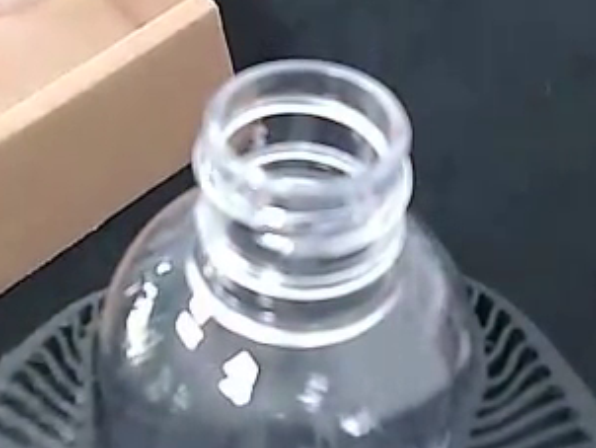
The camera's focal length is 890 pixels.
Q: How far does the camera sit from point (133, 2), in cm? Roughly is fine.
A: 26
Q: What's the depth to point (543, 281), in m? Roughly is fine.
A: 0.22
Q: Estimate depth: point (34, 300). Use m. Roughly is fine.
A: 0.23
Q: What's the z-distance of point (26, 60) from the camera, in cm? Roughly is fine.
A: 27
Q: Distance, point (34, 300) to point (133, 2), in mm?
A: 91
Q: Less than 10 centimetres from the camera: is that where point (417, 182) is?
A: No.
